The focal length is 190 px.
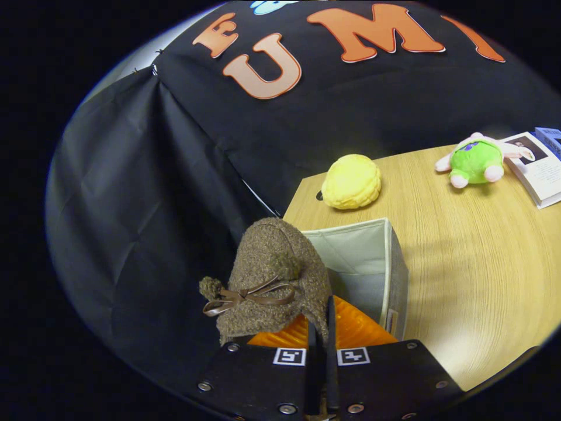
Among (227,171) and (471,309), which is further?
(227,171)

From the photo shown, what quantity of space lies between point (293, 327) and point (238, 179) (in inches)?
35.38

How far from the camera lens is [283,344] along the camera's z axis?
77mm

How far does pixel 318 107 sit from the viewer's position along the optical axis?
0.588 meters

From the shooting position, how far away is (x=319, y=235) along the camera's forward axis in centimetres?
25.7

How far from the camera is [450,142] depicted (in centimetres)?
42.1

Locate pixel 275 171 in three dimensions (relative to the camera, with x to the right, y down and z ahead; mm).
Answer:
(-30, -219, 930)

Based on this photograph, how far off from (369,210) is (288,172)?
0.528 metres

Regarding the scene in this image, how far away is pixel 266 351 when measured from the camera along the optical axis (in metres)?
0.064

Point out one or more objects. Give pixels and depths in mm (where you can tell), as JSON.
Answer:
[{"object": "brown fuzzy shoe", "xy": [273, 275]}, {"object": "yellow plush toy", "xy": [351, 181], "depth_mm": 424}, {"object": "light wood-grain bench", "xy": [499, 275]}, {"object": "open grey fabric storage box", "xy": [372, 263], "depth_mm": 263}]

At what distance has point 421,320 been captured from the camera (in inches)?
7.73

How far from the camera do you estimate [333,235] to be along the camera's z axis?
247 mm

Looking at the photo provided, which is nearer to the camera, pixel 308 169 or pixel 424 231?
pixel 424 231

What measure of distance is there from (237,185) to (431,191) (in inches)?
31.45

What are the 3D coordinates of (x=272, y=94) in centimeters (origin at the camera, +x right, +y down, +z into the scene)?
(-6.3, -51.2, 61.8)

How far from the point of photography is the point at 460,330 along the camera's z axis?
13.0cm

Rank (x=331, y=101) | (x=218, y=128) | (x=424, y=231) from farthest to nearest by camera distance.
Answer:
(x=218, y=128) > (x=331, y=101) > (x=424, y=231)

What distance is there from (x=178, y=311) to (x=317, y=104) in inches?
39.89
